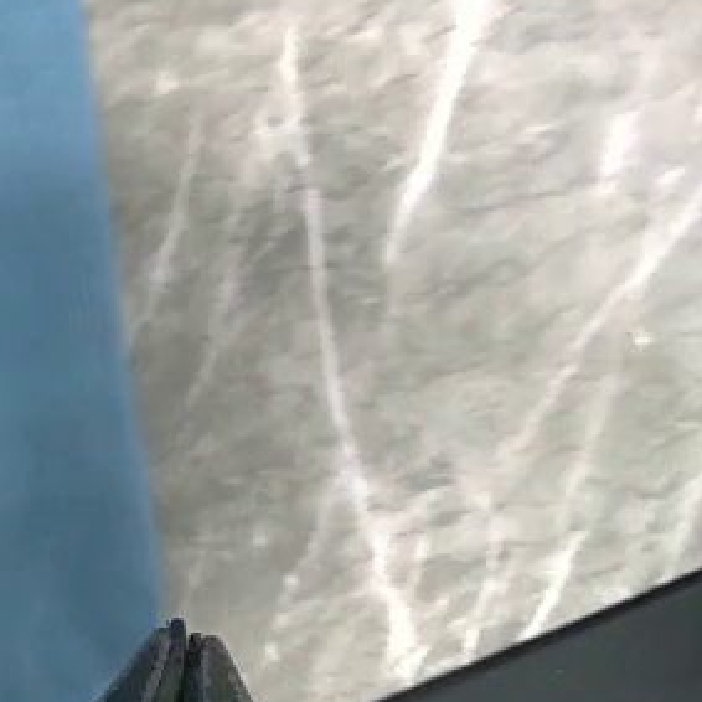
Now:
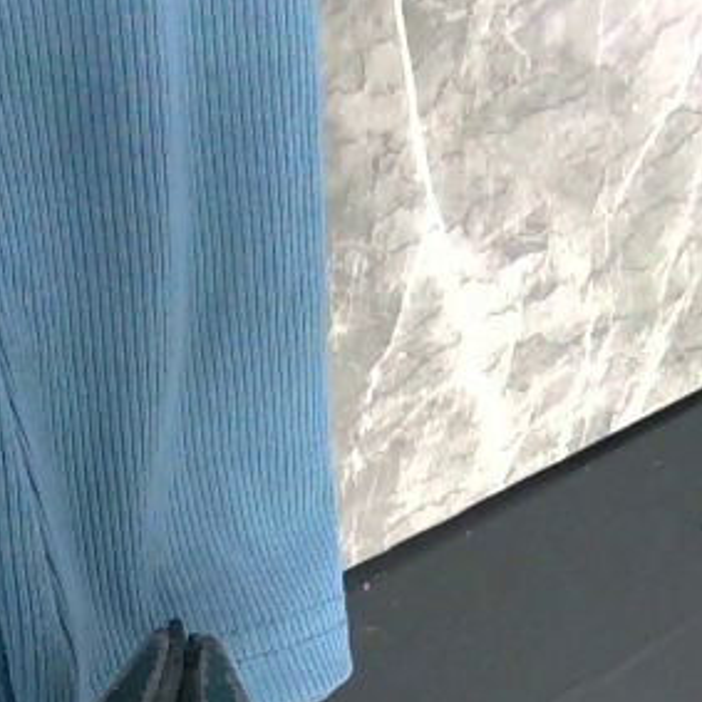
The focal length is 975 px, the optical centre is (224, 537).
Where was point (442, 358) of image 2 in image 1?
[355, 569]
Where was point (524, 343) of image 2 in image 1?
[432, 561]
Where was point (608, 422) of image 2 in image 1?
[514, 633]
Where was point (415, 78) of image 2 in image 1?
[333, 346]
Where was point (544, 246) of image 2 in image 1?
[450, 481]
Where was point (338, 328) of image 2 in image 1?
[258, 540]
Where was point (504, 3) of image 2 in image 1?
[413, 292]
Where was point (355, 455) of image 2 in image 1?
[270, 647]
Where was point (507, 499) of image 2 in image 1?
[414, 696]
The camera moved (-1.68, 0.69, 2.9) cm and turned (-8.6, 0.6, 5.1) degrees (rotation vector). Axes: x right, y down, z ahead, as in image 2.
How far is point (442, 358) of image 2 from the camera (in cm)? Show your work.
Same point in image 1: (355, 569)
Lens distortion: small
With the camera's turn undone = (355, 569) rotated by (8.6, -0.6, -5.1) degrees = (341, 411)
Disparity in x = 341 - 442 = -101 px
Pixels from centre = 341 - 224 = 117 px
Depth = (focal length * move right - pixels from centre * move ahead) / disparity = (975 * (-1.68) - 117 * 2.9) / (-101) = (-1638 - 339.3) / (-101) = -1977.3 / (-101) = 19.6 cm
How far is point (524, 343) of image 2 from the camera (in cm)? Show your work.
Same point in image 1: (432, 561)
Lens distortion: small
With the camera's turn undone = (432, 561) rotated by (8.6, -0.6, -5.1) degrees = (418, 396)
Disparity in x = 418 - 524 = -106 px
Pixels from centre = 418 - 224 = 194 px
Depth = (focal length * move right - pixels from centre * move ahead) / disparity = (975 * (-1.68) - 194 * 2.9) / (-106) = (-1638 - 562.6) / (-106) = -2200.6 / (-106) = 20.8 cm
